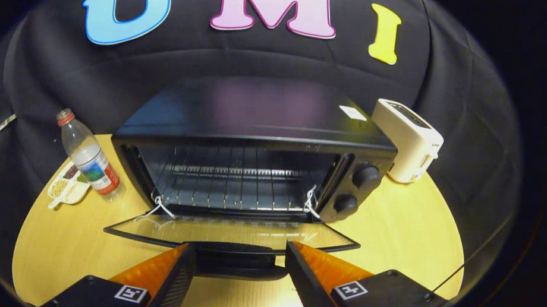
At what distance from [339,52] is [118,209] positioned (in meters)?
0.74

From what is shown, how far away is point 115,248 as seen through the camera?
187mm

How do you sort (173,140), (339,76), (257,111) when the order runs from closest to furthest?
(173,140)
(257,111)
(339,76)

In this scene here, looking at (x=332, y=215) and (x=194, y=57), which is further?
(x=194, y=57)

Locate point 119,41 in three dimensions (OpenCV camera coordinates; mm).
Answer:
(-434, -409, 324)

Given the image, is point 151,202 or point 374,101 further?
point 374,101

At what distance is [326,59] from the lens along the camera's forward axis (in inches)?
20.22

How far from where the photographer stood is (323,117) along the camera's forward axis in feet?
0.75

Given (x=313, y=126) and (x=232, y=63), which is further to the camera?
(x=232, y=63)

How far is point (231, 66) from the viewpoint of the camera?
1.608 ft

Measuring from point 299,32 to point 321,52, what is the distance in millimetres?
97

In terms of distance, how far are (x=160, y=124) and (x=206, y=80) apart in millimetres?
187

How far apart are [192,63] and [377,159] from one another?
20.79 inches

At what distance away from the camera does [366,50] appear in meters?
0.50

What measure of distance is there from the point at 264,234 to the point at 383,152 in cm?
21.7

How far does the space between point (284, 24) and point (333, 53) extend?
181mm

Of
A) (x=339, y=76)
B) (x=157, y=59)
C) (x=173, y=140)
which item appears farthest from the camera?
(x=339, y=76)

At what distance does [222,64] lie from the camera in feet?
1.58

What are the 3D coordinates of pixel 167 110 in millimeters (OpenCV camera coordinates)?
(-128, -63, 206)

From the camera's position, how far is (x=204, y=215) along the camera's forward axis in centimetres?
27.2

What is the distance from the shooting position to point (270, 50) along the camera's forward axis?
47.6 cm

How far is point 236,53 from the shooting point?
1.529 feet

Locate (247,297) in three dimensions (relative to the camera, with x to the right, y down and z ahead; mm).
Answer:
(-25, 227, 188)
